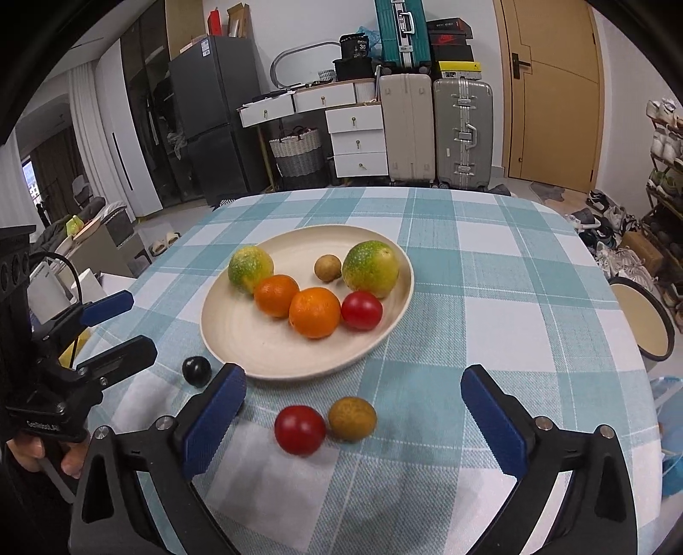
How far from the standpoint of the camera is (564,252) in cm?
28.3

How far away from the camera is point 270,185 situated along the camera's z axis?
83.70 inches

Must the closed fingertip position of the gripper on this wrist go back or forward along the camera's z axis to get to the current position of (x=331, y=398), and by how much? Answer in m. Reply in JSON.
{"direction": "forward", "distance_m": 0.062}

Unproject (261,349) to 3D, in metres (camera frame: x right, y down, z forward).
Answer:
(-0.086, 0.050, 0.229)

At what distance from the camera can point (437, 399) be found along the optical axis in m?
0.178

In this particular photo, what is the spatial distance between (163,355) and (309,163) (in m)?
1.984

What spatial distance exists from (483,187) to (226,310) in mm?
1864

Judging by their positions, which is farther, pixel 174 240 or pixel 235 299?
pixel 174 240

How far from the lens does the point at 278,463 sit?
0.153 metres

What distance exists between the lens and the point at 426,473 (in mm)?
138

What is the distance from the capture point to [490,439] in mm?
77

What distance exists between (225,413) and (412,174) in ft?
6.329

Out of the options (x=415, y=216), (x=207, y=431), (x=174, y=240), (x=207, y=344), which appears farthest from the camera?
(x=174, y=240)

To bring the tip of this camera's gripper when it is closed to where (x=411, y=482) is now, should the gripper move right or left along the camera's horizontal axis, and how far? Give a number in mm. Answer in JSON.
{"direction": "right", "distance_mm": 37}

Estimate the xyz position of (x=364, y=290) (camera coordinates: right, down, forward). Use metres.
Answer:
(0.010, -0.003, 0.234)

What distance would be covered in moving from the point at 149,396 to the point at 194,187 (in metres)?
2.863

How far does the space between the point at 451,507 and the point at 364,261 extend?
8.07 inches

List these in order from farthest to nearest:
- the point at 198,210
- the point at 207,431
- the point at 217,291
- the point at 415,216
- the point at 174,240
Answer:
the point at 198,210, the point at 174,240, the point at 415,216, the point at 217,291, the point at 207,431

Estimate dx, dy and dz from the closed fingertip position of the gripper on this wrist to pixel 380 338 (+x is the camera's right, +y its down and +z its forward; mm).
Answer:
(19, -4, 60)

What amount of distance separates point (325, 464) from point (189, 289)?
0.304m

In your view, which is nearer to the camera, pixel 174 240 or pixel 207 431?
pixel 207 431

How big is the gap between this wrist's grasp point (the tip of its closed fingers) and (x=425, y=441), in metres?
0.085

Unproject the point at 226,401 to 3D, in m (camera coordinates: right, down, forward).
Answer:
(-0.050, 0.042, 0.088)

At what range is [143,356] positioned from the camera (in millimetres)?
109

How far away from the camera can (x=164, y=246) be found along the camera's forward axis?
5.531ft

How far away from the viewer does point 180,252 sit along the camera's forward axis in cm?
42.3

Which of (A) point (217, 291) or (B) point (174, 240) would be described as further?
(B) point (174, 240)
